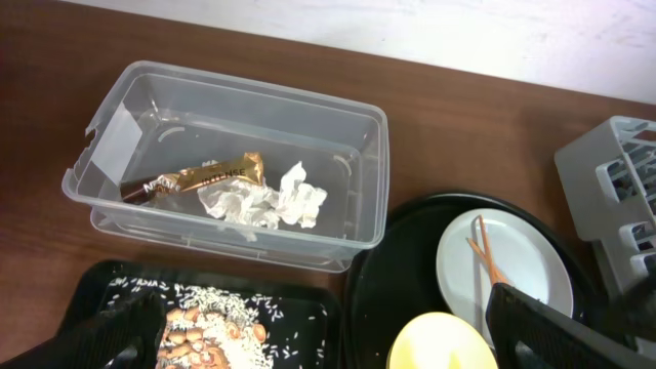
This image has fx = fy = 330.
How much does the wrist need to advance for the fingertips to be even with the gold-brown wrapper at pixel (244,168)? Tell me briefly.
Answer: 30.1 cm from the fingertips.
fingertips—the shallow black tray at pixel (303,302) distance? Tell me briefly.
Answer: It measures 31.8 cm.
How far sideways must you move the gripper to be aligned with the gold-brown wrapper at pixel (244,168)? Tell me briefly.
Answer: Roughly 10.2 cm to the left for the gold-brown wrapper at pixel (244,168).
